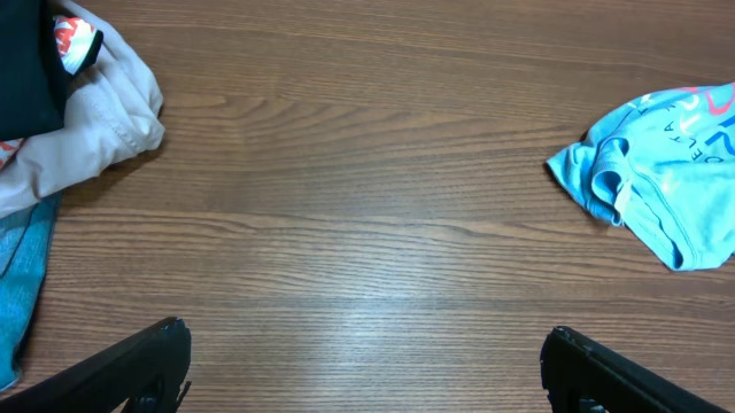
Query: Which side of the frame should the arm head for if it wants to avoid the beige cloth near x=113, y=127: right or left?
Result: right
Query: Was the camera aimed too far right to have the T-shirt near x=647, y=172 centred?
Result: no
